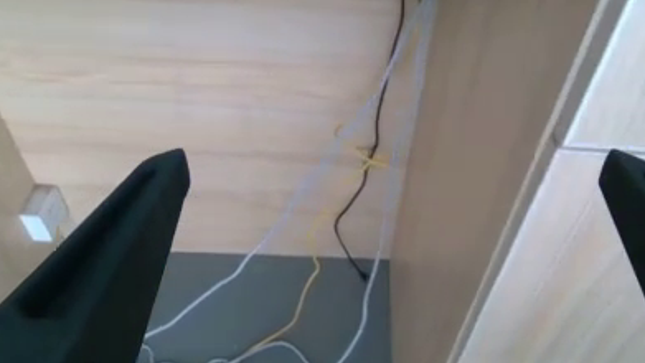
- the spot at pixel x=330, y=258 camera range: 1263 mm
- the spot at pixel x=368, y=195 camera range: 1122 mm
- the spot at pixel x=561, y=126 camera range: 372 mm
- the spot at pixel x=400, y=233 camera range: 1082 mm
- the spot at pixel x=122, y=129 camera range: 1054 mm
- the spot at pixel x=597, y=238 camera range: 446 mm
